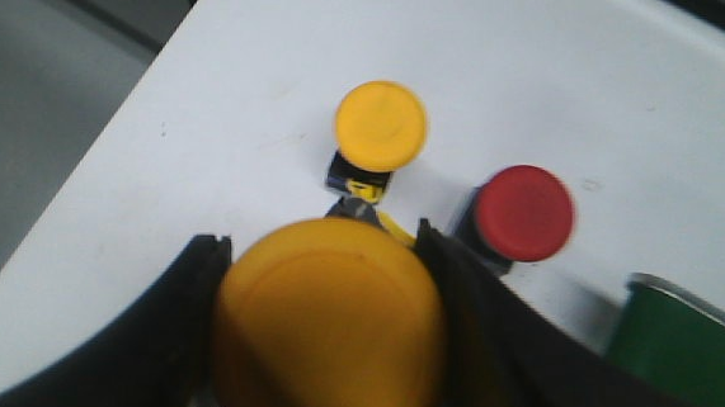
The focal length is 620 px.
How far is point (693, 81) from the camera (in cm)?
33.4
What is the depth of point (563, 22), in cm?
34.1
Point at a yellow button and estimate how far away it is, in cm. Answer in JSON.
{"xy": [381, 117], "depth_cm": 24.3}
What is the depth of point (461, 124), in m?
0.323
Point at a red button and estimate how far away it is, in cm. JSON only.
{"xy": [522, 218], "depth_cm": 23.4}
